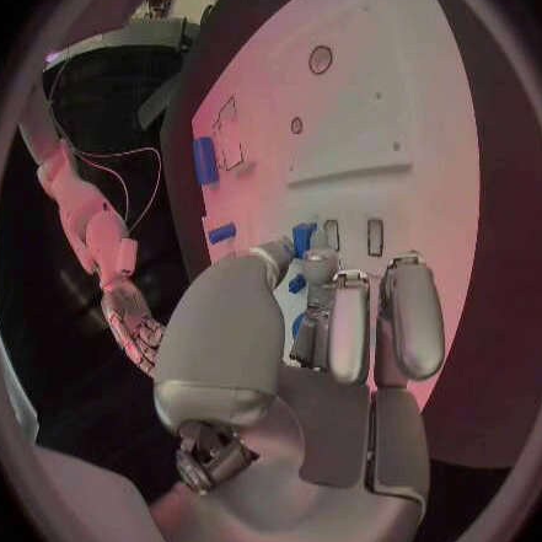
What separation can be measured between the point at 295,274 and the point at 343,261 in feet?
0.228

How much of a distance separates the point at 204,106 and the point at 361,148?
266 millimetres

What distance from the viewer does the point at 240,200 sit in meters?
0.219

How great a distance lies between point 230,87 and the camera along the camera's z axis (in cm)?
16.6

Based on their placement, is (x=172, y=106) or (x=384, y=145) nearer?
(x=384, y=145)

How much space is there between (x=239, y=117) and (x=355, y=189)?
0.463 ft

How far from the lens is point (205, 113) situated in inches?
8.64

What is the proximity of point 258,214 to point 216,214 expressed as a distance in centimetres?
11.0

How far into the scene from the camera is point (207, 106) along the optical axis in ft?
0.697

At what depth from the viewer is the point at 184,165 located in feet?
1.107

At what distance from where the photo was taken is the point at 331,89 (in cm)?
9.3

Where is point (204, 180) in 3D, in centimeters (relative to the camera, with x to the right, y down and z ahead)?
(-10.3, -11.1, 23.0)

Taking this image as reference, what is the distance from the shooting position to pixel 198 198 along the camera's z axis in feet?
1.075

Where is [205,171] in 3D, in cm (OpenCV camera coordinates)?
(-10.0, -12.0, 22.5)

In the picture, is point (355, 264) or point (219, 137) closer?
point (355, 264)

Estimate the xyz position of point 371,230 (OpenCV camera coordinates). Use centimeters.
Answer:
(7.7, -2.5, 11.1)

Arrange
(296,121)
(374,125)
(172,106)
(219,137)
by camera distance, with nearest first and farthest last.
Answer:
1. (374,125)
2. (296,121)
3. (219,137)
4. (172,106)

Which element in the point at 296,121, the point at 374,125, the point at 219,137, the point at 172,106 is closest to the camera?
the point at 374,125

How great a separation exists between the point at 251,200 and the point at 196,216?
0.223 meters

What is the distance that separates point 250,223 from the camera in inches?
8.57

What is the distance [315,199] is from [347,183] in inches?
1.27

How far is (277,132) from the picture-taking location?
143mm
